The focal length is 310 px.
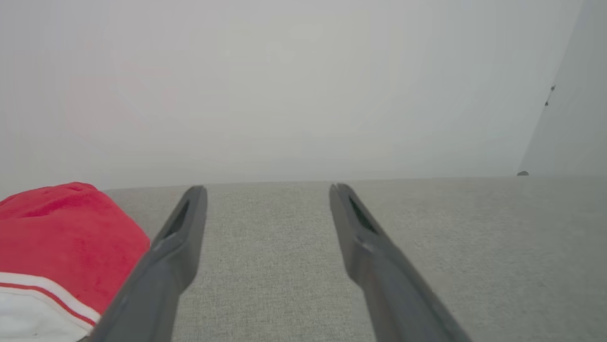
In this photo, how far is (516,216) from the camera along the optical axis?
38.5 cm

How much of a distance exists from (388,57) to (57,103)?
0.62 metres

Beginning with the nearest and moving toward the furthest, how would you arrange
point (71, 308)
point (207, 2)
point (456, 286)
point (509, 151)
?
point (71, 308)
point (456, 286)
point (207, 2)
point (509, 151)

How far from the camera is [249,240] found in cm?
34.0

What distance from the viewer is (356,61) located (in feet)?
1.93

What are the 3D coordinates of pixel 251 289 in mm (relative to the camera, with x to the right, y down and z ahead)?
(-48, 107, 286)

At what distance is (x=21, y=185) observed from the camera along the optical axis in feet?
1.81

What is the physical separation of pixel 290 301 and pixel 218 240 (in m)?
0.11

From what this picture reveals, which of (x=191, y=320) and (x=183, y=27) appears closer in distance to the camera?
(x=191, y=320)

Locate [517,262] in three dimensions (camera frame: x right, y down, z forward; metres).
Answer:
(0.205, 0.088, 0.322)

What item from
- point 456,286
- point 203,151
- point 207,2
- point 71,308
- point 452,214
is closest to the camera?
point 71,308

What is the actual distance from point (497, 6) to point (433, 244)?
53.7 centimetres

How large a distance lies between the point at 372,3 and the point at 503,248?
43.3 cm

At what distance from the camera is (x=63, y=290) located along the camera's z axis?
0.771ft

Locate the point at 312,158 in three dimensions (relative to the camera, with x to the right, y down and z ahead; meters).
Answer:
(0.019, -0.028, 0.671)

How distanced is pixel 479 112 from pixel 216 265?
0.67 metres

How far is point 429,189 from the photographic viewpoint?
43.1 centimetres

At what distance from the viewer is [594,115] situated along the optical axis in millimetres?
753

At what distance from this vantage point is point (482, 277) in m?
0.31

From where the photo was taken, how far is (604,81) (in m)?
0.74

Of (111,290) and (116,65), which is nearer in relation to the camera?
(111,290)

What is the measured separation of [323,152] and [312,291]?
41.4 centimetres

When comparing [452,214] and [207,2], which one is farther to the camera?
[207,2]
